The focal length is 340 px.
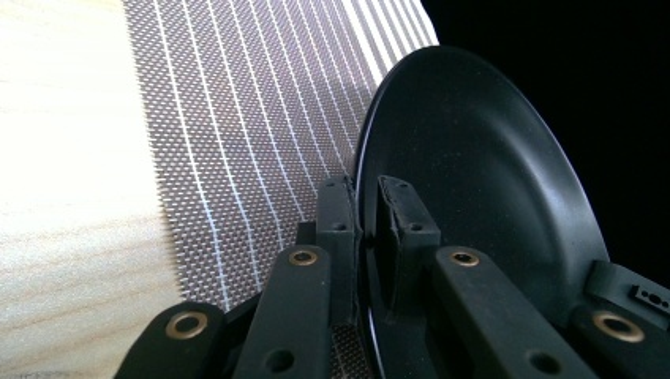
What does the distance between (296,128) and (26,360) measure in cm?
12.3

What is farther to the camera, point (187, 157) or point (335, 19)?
point (335, 19)

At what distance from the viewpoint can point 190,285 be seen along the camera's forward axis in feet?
0.35

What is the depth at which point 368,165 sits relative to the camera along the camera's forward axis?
0.416 feet

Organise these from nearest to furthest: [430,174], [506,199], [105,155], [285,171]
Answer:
[105,155]
[285,171]
[430,174]
[506,199]

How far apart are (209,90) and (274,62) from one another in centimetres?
4.7

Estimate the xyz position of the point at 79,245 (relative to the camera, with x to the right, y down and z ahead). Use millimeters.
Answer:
(-70, 15, 93)

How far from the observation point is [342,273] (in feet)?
0.26

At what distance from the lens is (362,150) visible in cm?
11.6

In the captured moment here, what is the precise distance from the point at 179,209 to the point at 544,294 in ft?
0.66

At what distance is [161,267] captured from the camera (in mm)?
104

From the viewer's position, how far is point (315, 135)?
0.570 ft

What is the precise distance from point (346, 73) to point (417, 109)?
0.206 feet

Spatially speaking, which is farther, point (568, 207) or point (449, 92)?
point (568, 207)

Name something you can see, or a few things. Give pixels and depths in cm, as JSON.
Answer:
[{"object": "plate", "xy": [482, 182], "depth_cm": 20.1}]

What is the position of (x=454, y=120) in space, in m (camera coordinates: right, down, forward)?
(0.067, -0.039, 0.193)

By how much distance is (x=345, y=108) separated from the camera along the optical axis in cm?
20.0

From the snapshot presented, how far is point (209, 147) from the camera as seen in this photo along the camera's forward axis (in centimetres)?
13.1
